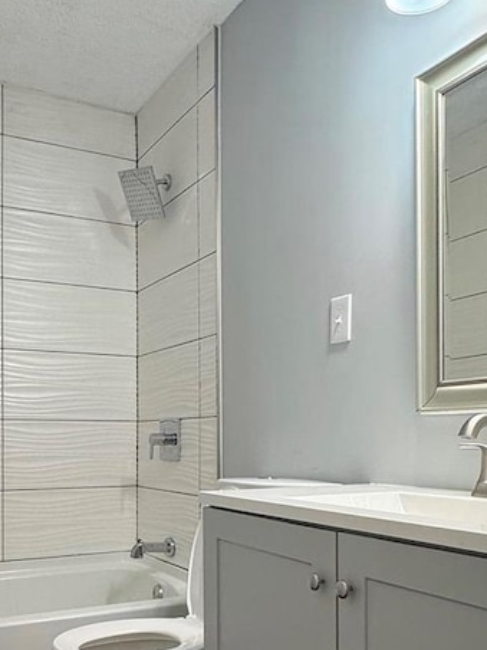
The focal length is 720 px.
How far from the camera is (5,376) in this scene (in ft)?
9.14

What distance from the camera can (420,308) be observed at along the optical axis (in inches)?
63.1

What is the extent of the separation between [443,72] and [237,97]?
0.94m

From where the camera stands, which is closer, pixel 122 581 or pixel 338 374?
pixel 338 374

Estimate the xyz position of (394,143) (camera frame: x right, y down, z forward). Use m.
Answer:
(0.35, -0.41, 1.74)

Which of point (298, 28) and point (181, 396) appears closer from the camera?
point (298, 28)

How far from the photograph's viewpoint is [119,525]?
2948mm

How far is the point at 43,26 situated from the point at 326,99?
3.77 ft

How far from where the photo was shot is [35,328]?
2878 mm

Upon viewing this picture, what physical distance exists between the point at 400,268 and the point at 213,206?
3.28ft

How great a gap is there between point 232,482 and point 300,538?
0.76 metres

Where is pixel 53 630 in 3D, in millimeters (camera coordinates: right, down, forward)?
(-598, 964, 2142)

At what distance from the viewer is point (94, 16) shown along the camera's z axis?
249 centimetres

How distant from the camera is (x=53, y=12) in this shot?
2456 millimetres

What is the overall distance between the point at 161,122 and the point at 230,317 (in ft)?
3.37

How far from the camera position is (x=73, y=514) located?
9.37 ft

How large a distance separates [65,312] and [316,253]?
1358mm

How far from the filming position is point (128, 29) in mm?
2575

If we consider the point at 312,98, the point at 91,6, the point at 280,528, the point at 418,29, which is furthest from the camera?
the point at 91,6

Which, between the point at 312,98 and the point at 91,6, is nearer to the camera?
the point at 312,98

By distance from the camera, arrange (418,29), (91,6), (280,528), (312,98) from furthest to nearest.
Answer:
(91,6)
(312,98)
(418,29)
(280,528)

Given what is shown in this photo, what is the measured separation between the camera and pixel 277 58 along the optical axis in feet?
7.27

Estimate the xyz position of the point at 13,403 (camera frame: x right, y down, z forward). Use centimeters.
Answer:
(-92, 31, 279)
